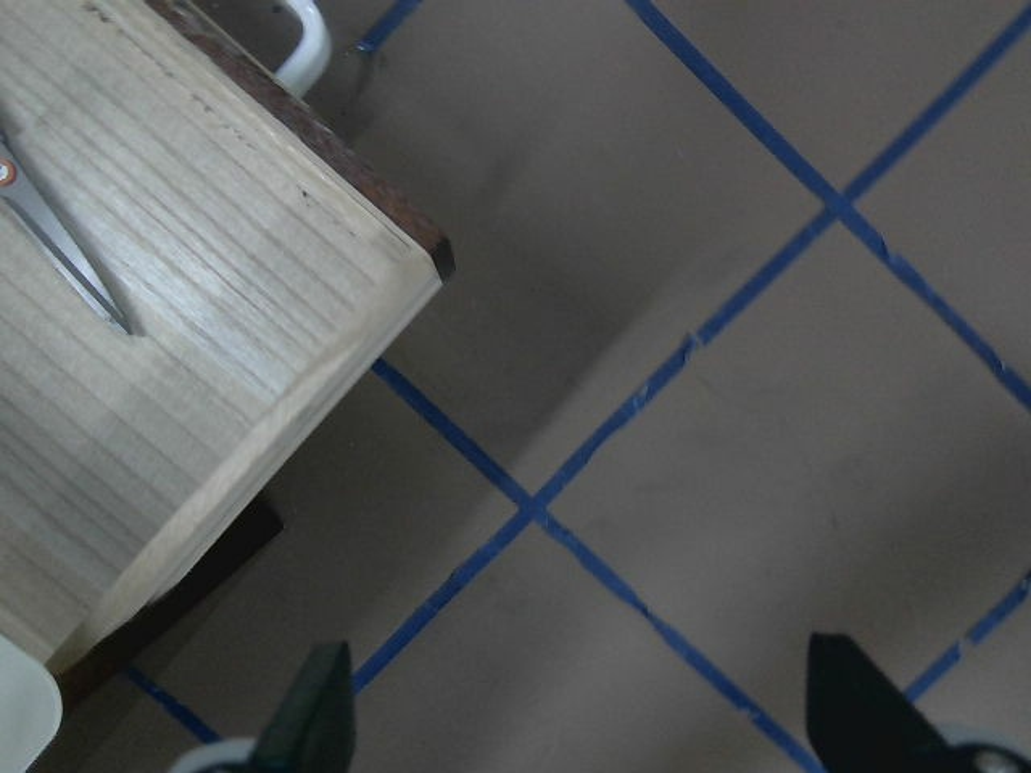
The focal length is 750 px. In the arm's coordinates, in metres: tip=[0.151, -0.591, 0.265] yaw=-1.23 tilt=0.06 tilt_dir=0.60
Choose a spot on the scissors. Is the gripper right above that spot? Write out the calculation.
Scissors: pixel (20, 192)
Spot straight below the gripper: (549, 463)
Offset right in the picture ≈ -0.214 m
Offset up in the picture ≈ 0.133 m
Picture right, in the arm's axes = (cos(yaw), sin(yaw)) = (cos(-1.23), sin(-1.23)) = (0.334, -0.942)
Picture up, in the arm's axes = (-sin(yaw), cos(yaw)) = (0.942, 0.334)
Move = offset right × picture right + offset up × picture up = -0.214 × (0.334, -0.942) + 0.133 × (0.942, 0.334) = (0.054, 0.246) m
Target = tip + move = (0.151, -0.591) + (0.054, 0.246) = (0.205, -0.345) m
Distance to move = √(0.054² + 0.246²) = 0.252 m
Lined up (within 0.02 m)? 0.252 ≥ 0.02, so no
